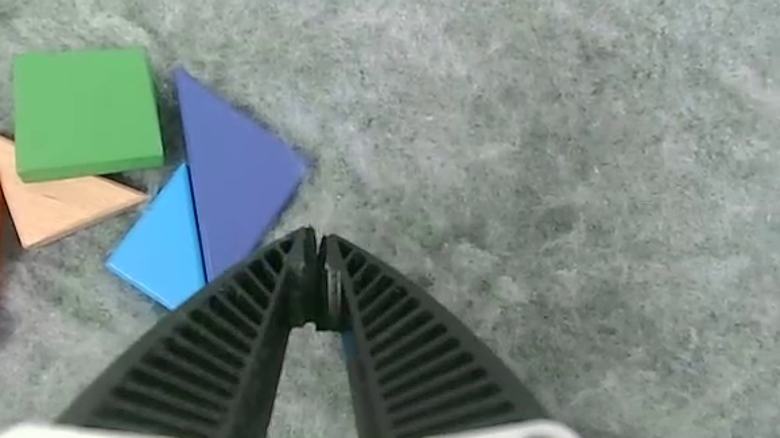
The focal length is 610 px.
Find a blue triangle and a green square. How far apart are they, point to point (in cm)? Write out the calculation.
Blue triangle: at (162, 247), depth ≈ 16.2 cm
Green square: at (88, 111), depth ≈ 16.2 cm
Difference in the image plane ≈ 4.1 cm
Depth difference = 16.2 - 16.2 = 0.0 cm
Straight-line distance = √(difference in the image plane² + depth difference²) = √(4.1² + 0.0²) = 4.1 cm
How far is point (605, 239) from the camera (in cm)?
19.3
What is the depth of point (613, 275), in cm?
19.0
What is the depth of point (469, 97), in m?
0.197
